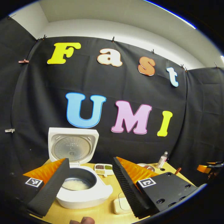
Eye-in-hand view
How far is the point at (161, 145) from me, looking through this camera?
around 950mm
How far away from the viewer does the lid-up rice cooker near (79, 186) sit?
around 380mm
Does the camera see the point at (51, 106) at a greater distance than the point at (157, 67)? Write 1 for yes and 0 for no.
0
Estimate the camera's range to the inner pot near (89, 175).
around 428mm
